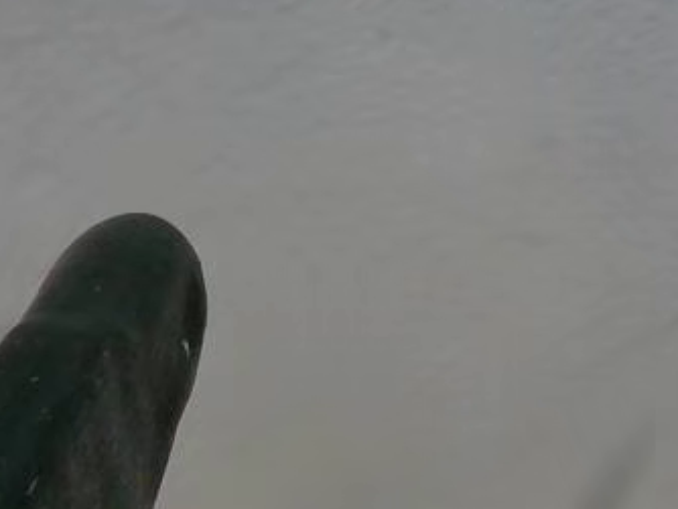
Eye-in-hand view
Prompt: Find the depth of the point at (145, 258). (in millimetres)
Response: 95

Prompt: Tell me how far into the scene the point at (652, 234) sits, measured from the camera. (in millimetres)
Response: 295

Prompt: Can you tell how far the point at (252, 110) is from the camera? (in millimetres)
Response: 248

